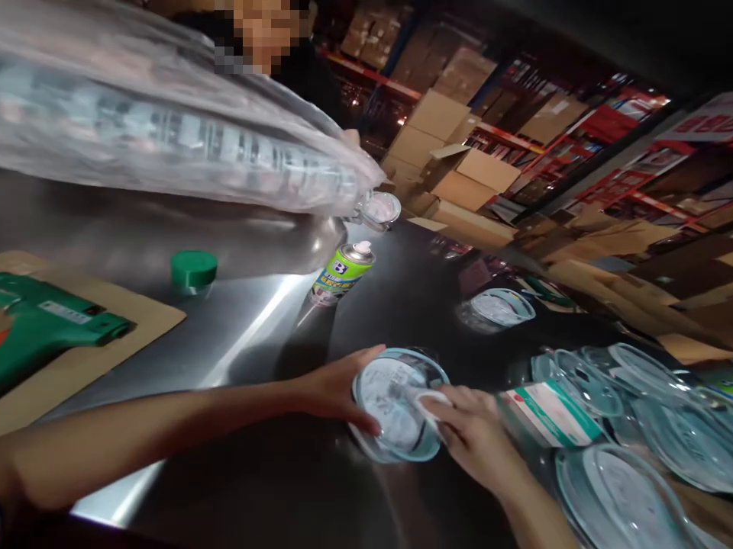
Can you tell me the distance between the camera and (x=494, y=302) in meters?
0.714

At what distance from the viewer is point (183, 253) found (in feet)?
1.122

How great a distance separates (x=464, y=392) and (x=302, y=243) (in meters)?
0.598

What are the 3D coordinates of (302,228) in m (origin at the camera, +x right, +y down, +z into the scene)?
(-0.199, -0.186, 0.707)

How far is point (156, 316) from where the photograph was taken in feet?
0.976

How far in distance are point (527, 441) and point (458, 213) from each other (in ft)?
5.962

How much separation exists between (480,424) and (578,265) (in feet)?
6.105

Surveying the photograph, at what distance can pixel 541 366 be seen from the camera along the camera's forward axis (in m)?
0.589

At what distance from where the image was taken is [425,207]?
2291mm

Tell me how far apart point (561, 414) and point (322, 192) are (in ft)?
2.244

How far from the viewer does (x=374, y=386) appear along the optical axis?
0.363 m

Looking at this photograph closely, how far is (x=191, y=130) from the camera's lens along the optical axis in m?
0.361

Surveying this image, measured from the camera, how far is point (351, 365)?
31.6 cm

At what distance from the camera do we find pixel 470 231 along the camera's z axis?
1811 millimetres

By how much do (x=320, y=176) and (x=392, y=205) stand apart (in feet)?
1.426

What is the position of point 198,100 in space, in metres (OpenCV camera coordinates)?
(-0.289, -0.398, 0.368)

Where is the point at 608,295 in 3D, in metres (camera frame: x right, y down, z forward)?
(1.255, 0.144, 1.450)

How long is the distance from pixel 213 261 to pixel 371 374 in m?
0.346
